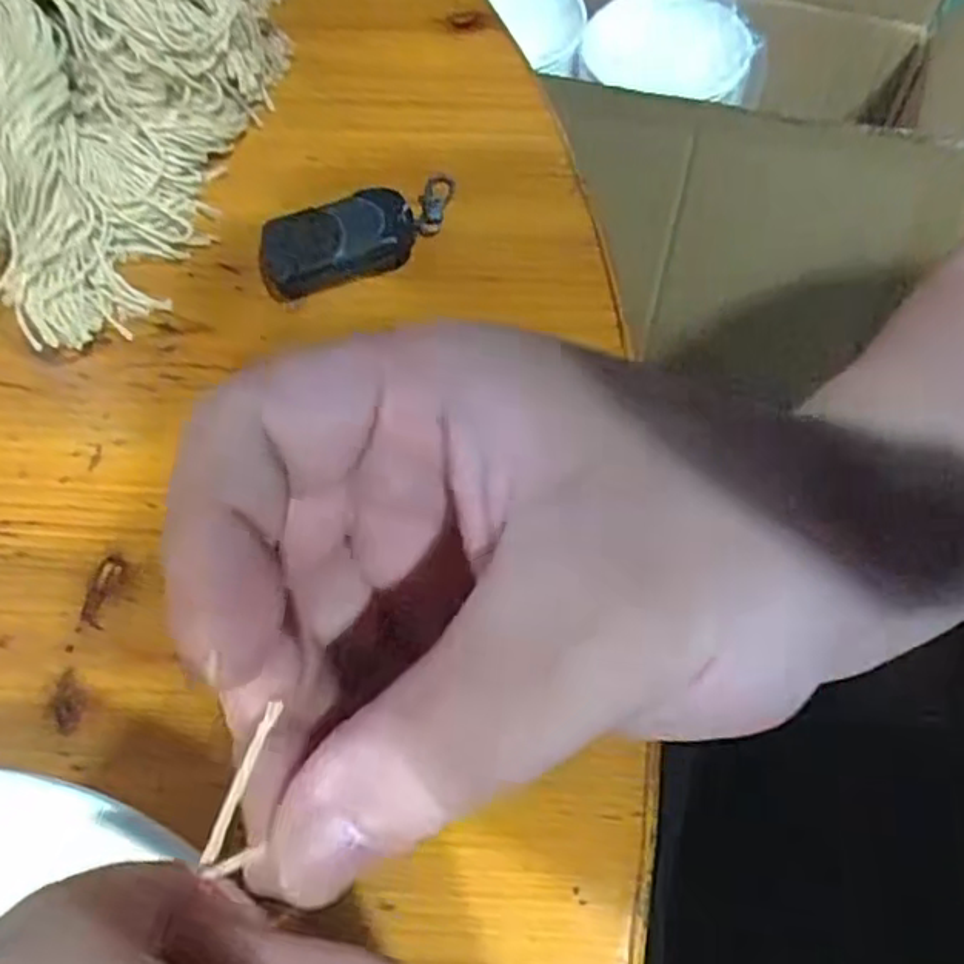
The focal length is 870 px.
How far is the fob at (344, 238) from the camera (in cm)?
35.5
